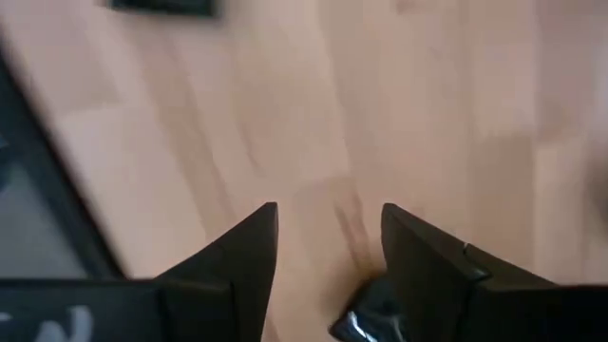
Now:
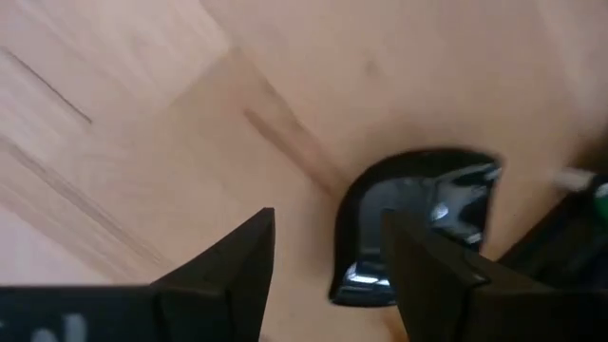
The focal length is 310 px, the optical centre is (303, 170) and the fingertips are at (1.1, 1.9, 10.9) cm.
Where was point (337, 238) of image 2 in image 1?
[350, 298]
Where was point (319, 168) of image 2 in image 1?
[359, 250]
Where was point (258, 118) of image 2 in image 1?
[342, 213]
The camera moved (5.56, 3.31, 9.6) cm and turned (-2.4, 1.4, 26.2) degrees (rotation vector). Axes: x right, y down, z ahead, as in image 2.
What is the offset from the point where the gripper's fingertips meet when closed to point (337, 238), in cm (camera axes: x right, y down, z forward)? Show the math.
Match in image 1: (350, 298)
Lens distortion: small
Without the rotation = (350, 298) rotated by (2.4, -1.4, -26.2) degrees = (390, 252)
Disparity in x = 390 - 337 = 53 px
Pixels from centre = 390 - 303 = 87 px
Depth = (focal length * move right - pixels from centre * move ahead) / disparity = (310 * 5.56 - 87 * 9.6) / 53 = (1723.6 - 835.2) / 53 = 888.4 / 53 = 16.8 cm
Right of the camera = (x - centre x) * depth / focal length = (337 - 303) * 16.8 / 310 = 1.8 cm
Down from the camera = (y - centre y) * depth / focal length = (238 - 170) * 16.8 / 310 = 3.7 cm
From the fingertips = (right, down, depth) - fingertips = (1.8, 3.7, 16.8) - (1.1, 1.9, 10.9) = (0.7, 1.8, 5.9) cm
Would closing now pinch that exact spot? no
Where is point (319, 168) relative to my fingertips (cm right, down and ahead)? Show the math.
Match in image 1: (359, 250)
Lens distortion: small
Without the rotation = (359, 250) rotated by (2.4, -1.4, -26.2) degrees = (377, 206)
Disparity in x = 377 - 319 = 58 px
Pixels from centre = 377 - 303 = 74 px
Depth = (focal length * move right - pixels from centre * move ahead) / disparity = (310 * 5.56 - 74 * 9.6) / 58 = (1723.6 - 710.4) / 58 = 1013.2 / 58 = 17.5 cm
Right of the camera = (x - centre x) * depth / focal length = (319 - 303) * 17.5 / 310 = 0.9 cm
Down from the camera = (y - centre y) * depth / focal length = (168 - 170) * 17.5 / 310 = -0.1 cm
From the fingertips = (right, down, depth) - fingertips = (0.9, -0.1, 17.5) - (1.1, 1.9, 10.9) = (-0.2, -2.0, 6.6) cm
Would closing now pinch that exact spot? no
